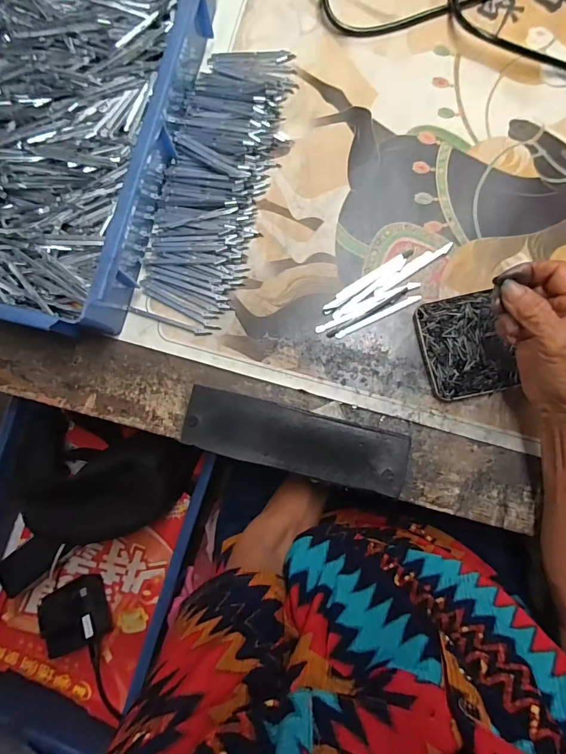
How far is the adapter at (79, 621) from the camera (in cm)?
53.3
